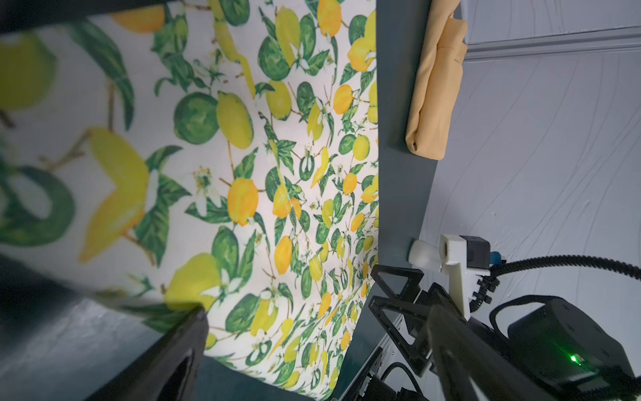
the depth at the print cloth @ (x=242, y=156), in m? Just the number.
0.109
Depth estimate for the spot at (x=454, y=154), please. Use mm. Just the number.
599
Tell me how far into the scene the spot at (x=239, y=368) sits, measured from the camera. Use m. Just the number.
0.128
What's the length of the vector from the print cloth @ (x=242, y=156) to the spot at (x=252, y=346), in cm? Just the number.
10.3
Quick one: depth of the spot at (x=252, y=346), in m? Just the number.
0.132
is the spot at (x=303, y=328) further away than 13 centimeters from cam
yes
